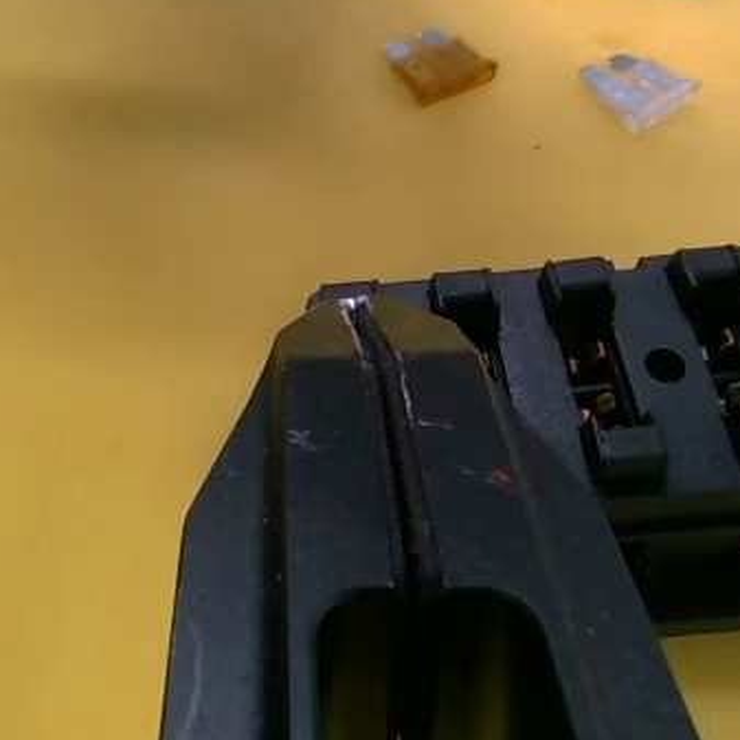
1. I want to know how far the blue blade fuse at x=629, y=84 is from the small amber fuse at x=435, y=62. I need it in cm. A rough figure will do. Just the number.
4
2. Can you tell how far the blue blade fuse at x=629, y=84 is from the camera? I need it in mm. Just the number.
182
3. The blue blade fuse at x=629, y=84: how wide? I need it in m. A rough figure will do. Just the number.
0.02
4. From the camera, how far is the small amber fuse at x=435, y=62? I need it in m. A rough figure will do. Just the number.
0.18
